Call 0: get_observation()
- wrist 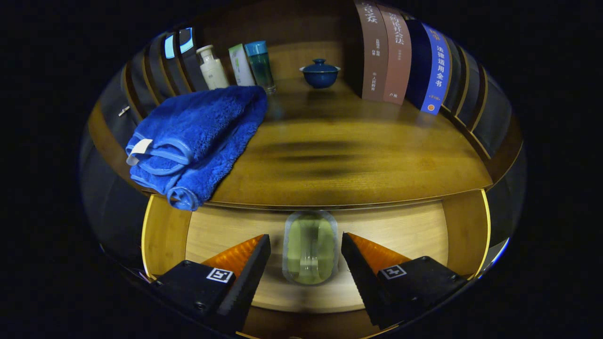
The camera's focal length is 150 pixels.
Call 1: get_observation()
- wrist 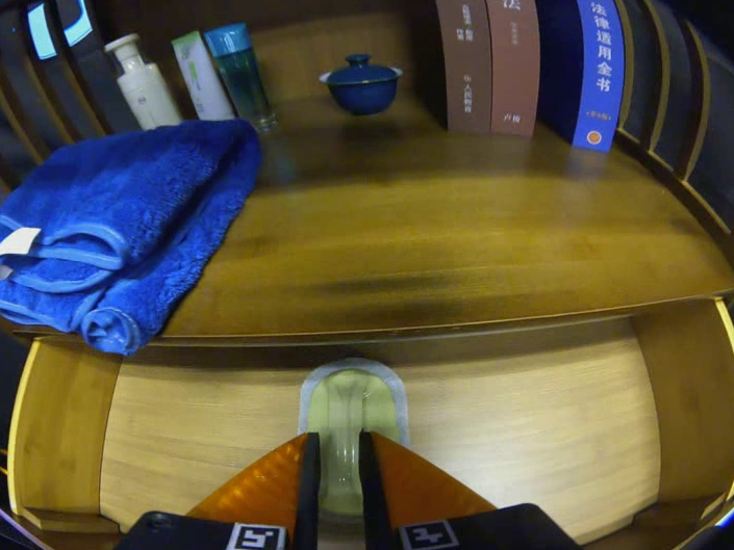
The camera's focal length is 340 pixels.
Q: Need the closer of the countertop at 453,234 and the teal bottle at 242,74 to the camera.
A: The countertop.
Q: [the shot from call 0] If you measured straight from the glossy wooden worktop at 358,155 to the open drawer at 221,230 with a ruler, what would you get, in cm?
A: 24.8 cm.
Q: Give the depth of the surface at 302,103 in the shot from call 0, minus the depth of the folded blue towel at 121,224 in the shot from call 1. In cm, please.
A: 9.1 cm.
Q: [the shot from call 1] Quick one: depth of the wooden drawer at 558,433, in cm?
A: 19.6 cm.
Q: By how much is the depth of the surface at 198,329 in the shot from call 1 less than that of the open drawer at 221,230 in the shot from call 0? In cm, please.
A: 8.0 cm.
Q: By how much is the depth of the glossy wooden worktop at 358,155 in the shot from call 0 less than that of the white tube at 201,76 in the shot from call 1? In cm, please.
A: 9.8 cm.
